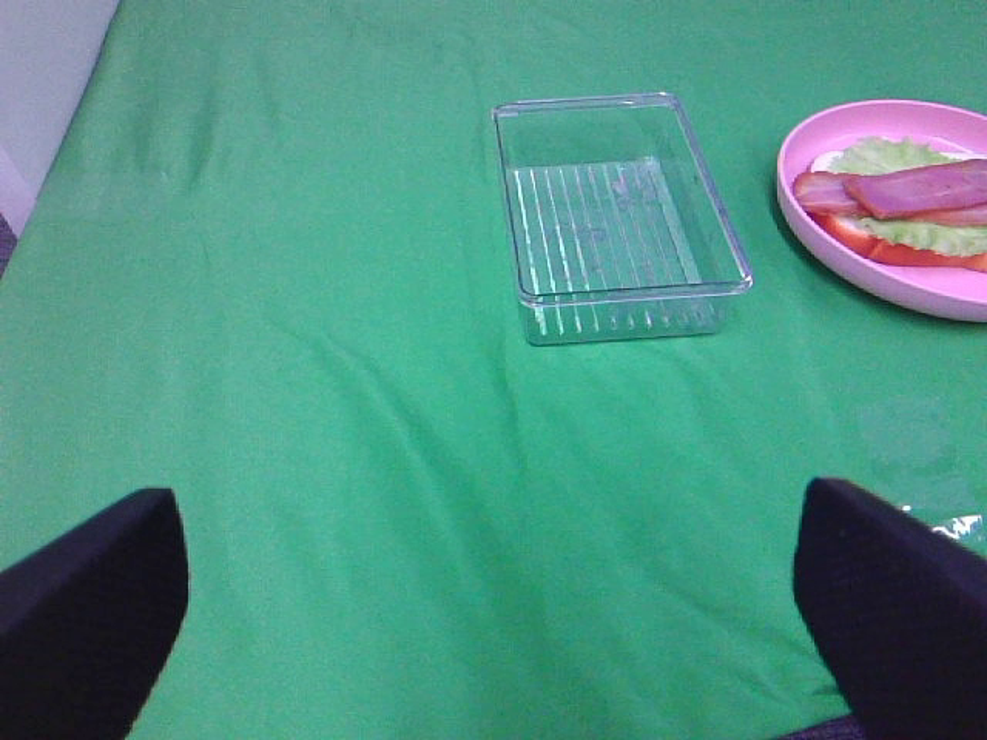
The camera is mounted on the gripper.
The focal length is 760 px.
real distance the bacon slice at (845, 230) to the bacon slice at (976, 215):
0.085 metres
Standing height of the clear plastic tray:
0.045 metres
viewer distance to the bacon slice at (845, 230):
0.495 metres
